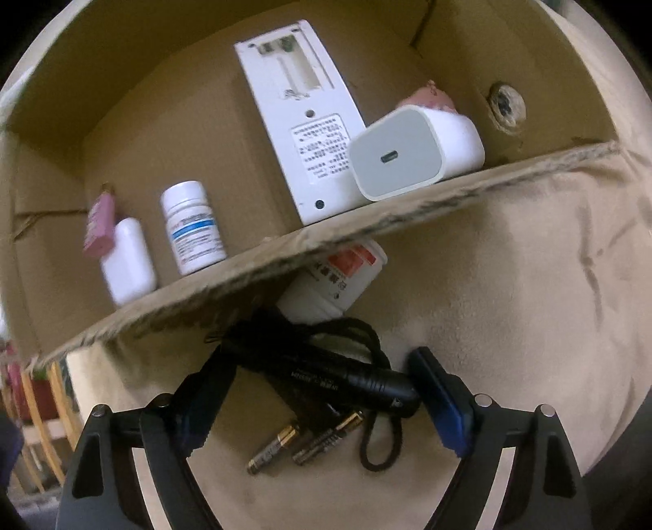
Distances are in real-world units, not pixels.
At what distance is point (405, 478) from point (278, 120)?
18.0 centimetres

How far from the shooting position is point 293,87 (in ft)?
0.30

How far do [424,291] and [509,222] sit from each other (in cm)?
6.2

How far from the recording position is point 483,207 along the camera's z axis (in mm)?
103

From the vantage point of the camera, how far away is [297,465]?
101 millimetres

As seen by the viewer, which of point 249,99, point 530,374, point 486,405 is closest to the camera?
point 486,405

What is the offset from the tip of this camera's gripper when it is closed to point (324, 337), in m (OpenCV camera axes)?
(-0.001, -0.013, -0.022)

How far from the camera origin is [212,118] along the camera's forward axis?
11.4cm

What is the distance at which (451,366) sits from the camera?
0.320 ft

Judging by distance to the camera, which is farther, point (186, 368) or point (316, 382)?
point (186, 368)

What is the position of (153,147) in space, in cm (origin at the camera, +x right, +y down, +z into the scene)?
(-11.3, -8.9, 11.8)

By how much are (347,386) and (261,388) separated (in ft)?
0.14

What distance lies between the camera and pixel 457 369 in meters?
0.10

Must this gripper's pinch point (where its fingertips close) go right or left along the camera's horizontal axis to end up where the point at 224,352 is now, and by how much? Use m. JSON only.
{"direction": "left", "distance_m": 0.044}

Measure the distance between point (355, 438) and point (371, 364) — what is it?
3.7 cm

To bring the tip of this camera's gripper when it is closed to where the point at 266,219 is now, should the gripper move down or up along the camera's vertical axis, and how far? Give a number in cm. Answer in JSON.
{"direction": "up", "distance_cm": 6.7}

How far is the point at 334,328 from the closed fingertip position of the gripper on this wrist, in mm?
30

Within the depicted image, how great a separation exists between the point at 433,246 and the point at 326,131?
70mm

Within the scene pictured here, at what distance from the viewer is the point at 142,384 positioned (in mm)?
122

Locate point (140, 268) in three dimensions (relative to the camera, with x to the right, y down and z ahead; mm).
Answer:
(-104, -8, 114)

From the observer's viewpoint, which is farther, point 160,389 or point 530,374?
point 160,389

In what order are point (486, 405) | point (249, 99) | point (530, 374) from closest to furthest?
point (486, 405) < point (530, 374) < point (249, 99)

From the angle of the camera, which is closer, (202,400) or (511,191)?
(202,400)

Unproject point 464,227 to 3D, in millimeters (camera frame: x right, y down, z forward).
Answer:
(66, -26, 104)

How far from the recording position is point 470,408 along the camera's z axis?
66 mm

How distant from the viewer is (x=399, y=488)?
91 mm

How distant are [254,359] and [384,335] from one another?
56 mm
